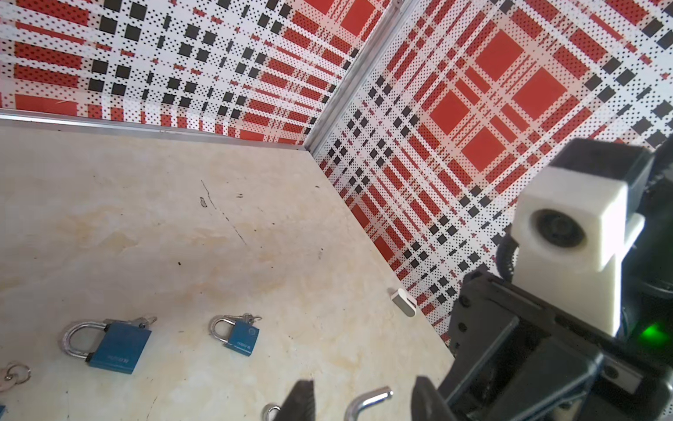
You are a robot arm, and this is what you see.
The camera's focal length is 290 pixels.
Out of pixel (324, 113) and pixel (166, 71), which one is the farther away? pixel (324, 113)
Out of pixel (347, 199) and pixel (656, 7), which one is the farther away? pixel (347, 199)
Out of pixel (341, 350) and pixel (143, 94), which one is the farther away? pixel (143, 94)
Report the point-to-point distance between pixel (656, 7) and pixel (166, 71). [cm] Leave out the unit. 84.9
